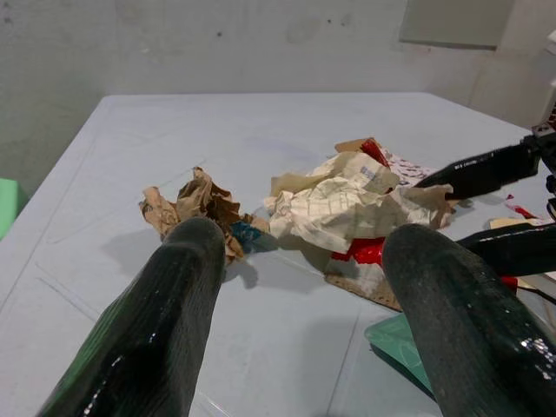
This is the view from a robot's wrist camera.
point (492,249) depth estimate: 18.4 cm.
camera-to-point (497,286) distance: 6.7 cm.
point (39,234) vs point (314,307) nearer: Point (314,307).
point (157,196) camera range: 24.7 cm.
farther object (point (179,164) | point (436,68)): Point (436,68).
